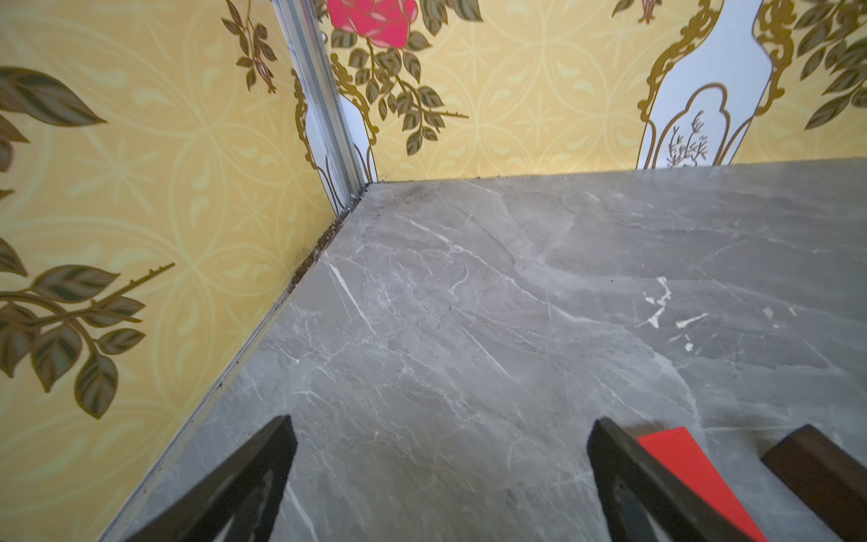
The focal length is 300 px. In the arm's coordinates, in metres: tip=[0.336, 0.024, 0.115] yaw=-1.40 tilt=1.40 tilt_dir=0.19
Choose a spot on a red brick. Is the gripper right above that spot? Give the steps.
Red brick: at (689, 462)
Spot straight below the gripper: (464, 540)
Offset right in the picture ≈ 0.123 m
Offset up in the picture ≈ 0.022 m
Picture right, in the arm's axes = (cos(yaw), sin(yaw)) = (cos(-1.40), sin(-1.40)) = (0.170, -0.985)
Picture up, in the arm's axes = (-sin(yaw), cos(yaw)) = (0.985, 0.170)
Move = offset right × picture right + offset up × picture up = 0.123 × (0.170, -0.985) + 0.022 × (0.985, 0.170) = (0.043, -0.117) m
Target = tip + move = (0.336, 0.024) + (0.043, -0.117) = (0.379, -0.093) m
Distance to move = √(0.043² + (-0.117)²) = 0.125 m
Lined up (within 0.02 m)? 0.125 ≥ 0.02, so no
